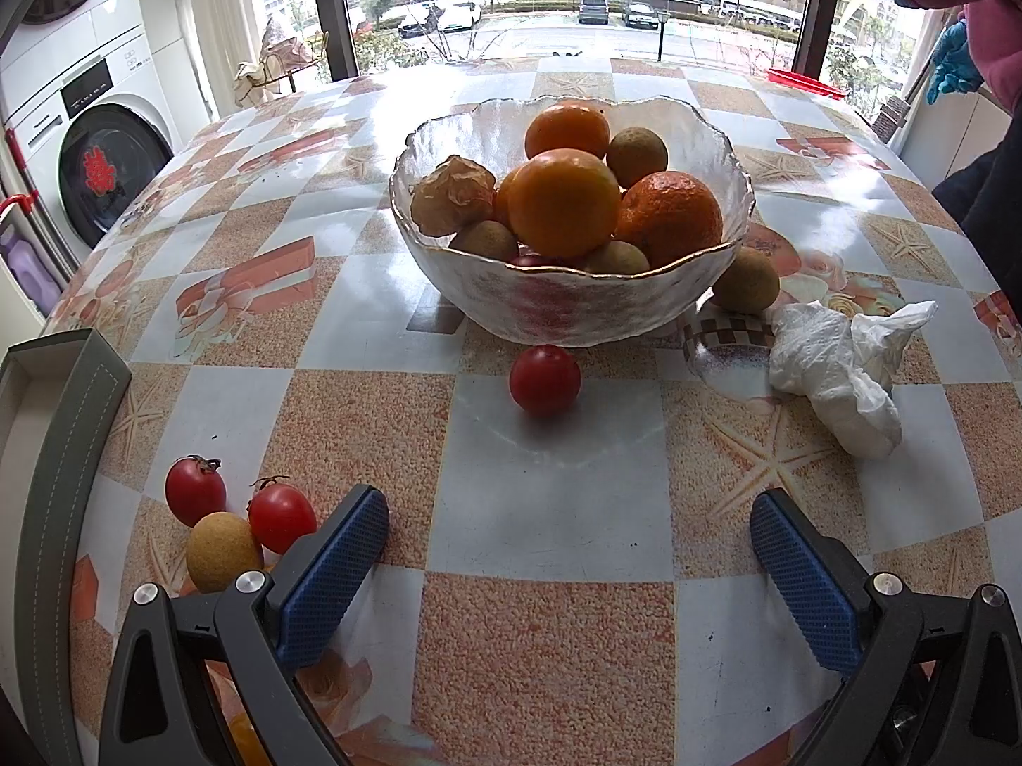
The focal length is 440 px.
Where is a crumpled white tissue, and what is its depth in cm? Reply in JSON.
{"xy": [841, 373], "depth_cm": 10.8}
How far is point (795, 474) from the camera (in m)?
0.12
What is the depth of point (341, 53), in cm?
110.6
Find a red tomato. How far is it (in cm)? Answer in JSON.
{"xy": [545, 378], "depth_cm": 11.9}
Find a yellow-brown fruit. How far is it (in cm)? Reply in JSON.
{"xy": [224, 550], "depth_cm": 8.0}
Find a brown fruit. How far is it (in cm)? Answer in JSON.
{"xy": [747, 279], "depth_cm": 14.3}
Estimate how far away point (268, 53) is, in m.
0.81
